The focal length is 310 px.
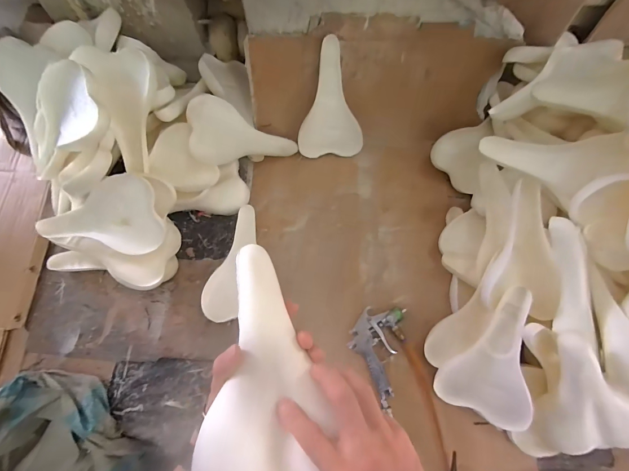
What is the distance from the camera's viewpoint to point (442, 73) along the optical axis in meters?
0.730

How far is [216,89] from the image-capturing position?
28.48 inches

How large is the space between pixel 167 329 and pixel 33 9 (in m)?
1.215

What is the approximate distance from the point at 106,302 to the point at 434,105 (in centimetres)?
89.6

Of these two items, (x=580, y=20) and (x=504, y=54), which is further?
(x=580, y=20)

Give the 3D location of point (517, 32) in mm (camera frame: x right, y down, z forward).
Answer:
(433, -434, 669)

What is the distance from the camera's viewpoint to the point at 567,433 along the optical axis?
21.79 inches

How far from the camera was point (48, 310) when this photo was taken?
2.270 ft

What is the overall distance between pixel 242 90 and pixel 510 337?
78.3cm

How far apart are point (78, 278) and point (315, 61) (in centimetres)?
72.1

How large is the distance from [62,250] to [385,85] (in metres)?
0.853

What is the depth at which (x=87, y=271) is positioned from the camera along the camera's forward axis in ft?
2.345

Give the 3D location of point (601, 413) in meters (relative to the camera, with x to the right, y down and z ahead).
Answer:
(0.466, 0.290, 0.511)

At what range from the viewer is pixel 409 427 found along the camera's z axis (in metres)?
0.609

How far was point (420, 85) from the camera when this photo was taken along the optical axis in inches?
29.30

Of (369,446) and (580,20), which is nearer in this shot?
(369,446)

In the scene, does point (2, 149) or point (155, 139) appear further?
point (2, 149)

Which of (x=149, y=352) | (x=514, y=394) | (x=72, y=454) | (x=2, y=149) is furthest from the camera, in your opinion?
(x=72, y=454)

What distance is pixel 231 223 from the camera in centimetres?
76.0

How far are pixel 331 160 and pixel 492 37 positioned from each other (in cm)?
43.1

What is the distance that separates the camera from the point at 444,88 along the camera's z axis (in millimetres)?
751

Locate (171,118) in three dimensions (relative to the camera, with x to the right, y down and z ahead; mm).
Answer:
(-321, -262, 702)

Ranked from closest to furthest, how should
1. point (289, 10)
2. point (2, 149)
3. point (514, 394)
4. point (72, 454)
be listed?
1. point (514, 394)
2. point (289, 10)
3. point (2, 149)
4. point (72, 454)
